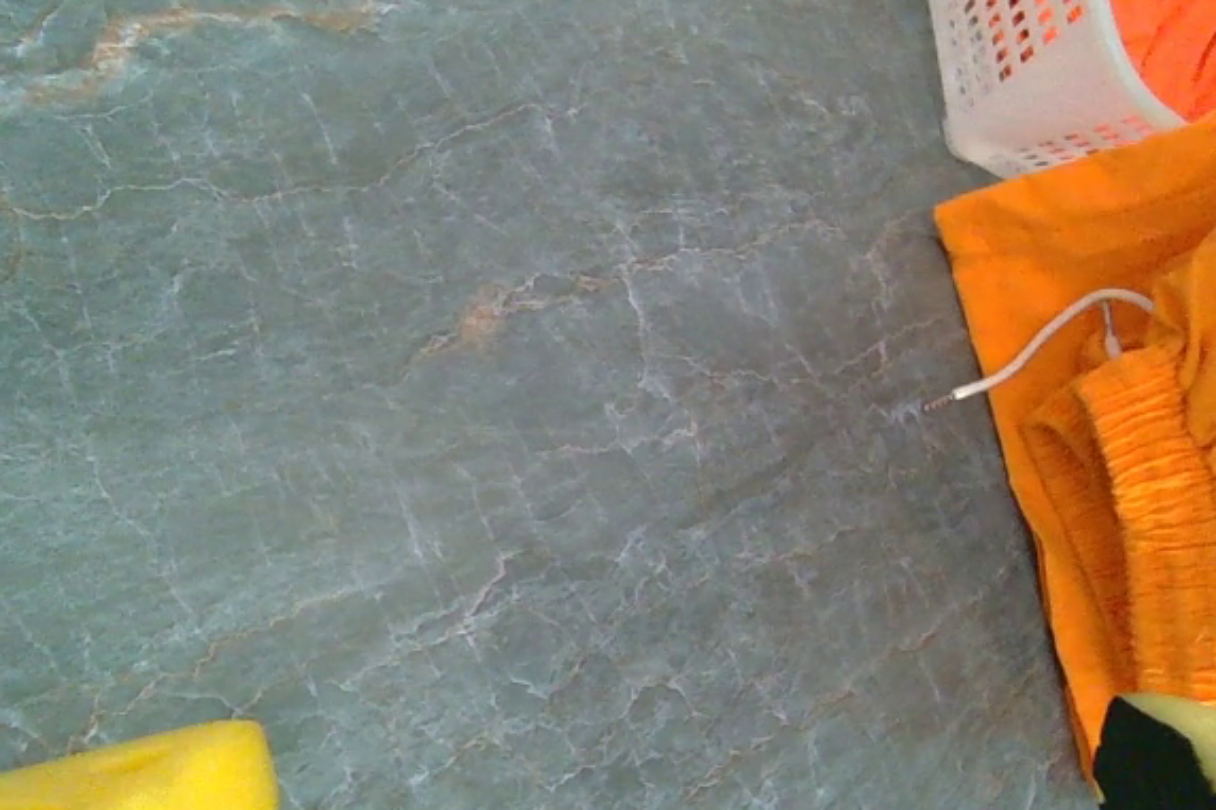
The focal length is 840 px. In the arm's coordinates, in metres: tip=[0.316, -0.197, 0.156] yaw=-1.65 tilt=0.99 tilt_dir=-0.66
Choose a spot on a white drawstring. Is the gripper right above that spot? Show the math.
White drawstring: pixel (1102, 296)
Spot straight below the gripper: (306, 726)
Offset right in the image ≈ 0.315 m
Offset up in the image ≈ 0.188 m
Image right, in the arm's axes = (cos(yaw), sin(yaw)) = (cos(-1.65), sin(-1.65)) = (-0.079, -0.997)
Image up, in the arm's axes = (-sin(yaw), cos(yaw)) = (0.997, -0.079)
Move = offset right × image right + offset up × image up = 0.315 × (-0.079, -0.997) + 0.188 × (0.997, -0.079) = (0.163, -0.329) m
Goal = tip + move = (0.316, -0.197) + (0.163, -0.329) = (0.479, -0.526) m
Length of the move = √(0.163² + (-0.329)²) = 0.367 m
Lined up (within 0.02 m)? 0.367 ≥ 0.02, so no
